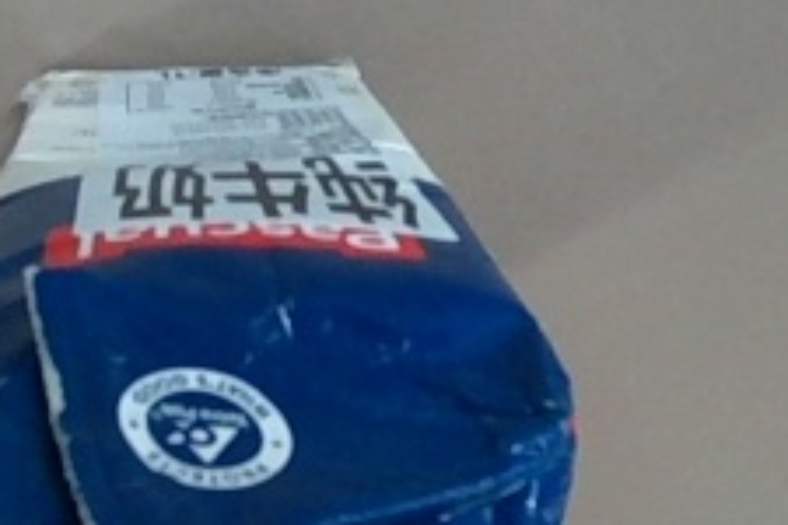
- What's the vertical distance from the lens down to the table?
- 0.309 m.
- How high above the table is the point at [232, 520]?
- 0.192 m.
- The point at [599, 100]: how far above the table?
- 0.000 m.
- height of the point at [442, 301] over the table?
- 0.160 m.
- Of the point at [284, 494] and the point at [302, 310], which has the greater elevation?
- The point at [284, 494].
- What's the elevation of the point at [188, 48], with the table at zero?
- 0.000 m.
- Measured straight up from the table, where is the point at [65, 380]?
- 0.176 m.
